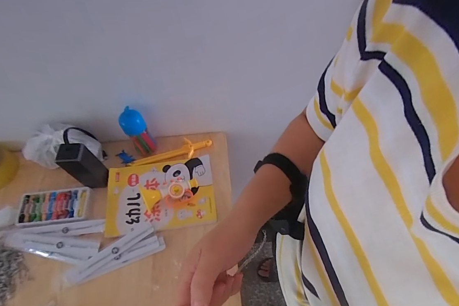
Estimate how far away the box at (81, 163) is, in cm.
61.8
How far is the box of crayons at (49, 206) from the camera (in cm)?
64.4
